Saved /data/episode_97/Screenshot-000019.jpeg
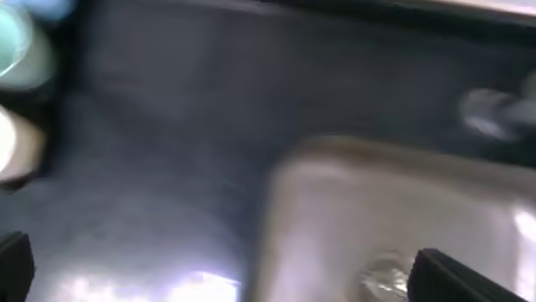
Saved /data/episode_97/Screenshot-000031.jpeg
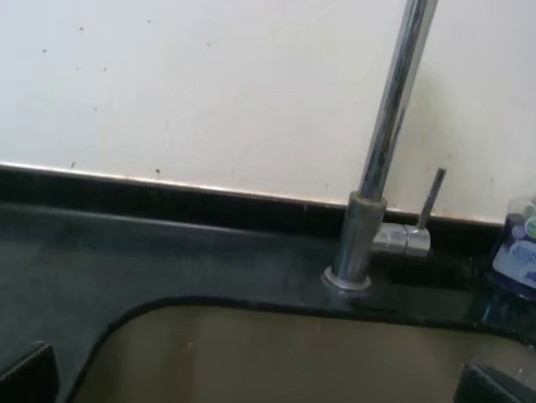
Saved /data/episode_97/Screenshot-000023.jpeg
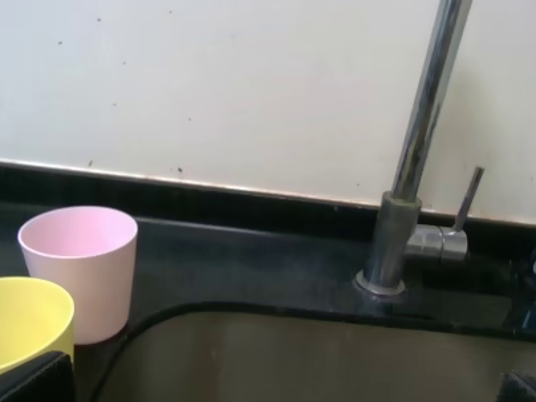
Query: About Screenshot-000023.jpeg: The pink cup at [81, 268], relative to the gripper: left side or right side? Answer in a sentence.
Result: I'm going with left.
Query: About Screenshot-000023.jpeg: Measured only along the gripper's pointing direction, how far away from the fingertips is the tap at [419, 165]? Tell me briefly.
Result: 12.3 in more.
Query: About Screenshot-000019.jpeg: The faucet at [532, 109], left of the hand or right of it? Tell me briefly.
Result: Right for the faucet at [532, 109].
